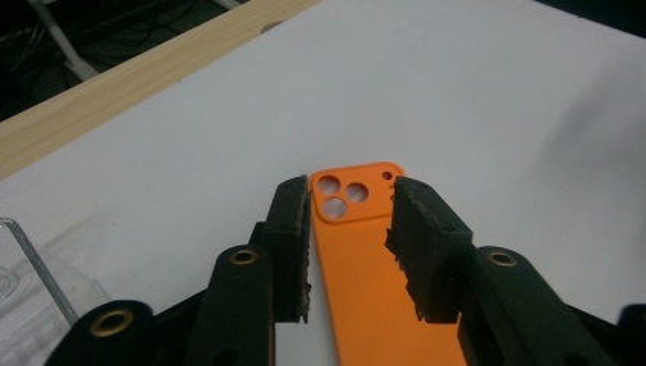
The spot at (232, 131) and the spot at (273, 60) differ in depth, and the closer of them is the spot at (232, 131).
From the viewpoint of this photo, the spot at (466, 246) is 74 mm away.
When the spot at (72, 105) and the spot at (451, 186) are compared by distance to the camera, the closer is the spot at (451, 186).
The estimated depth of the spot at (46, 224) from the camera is 226 mm.
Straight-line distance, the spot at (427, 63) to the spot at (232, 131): 206 mm.
